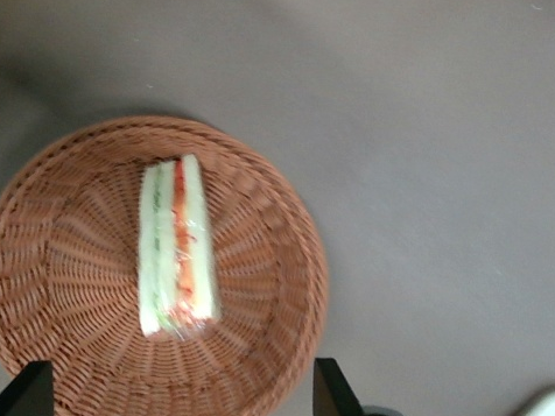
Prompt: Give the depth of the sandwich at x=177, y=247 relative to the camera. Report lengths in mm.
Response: around 323mm

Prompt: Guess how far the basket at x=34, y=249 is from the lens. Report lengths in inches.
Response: around 15.5in

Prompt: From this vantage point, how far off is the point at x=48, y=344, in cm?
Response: around 40.5cm

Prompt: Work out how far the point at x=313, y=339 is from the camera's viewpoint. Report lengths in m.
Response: around 0.388m

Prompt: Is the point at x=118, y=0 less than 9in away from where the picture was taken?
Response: no

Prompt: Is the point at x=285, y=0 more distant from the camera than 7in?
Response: yes

